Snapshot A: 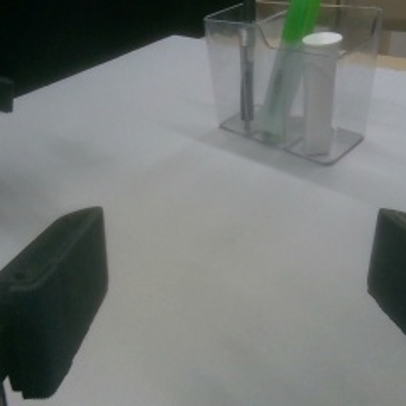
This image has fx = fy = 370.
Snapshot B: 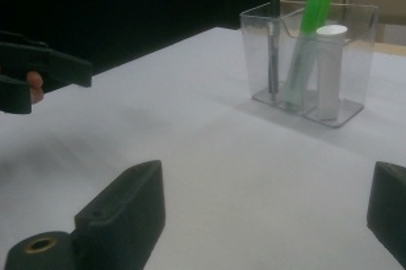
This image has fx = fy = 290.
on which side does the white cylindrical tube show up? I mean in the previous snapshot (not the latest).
Right.
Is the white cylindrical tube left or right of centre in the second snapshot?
Right.
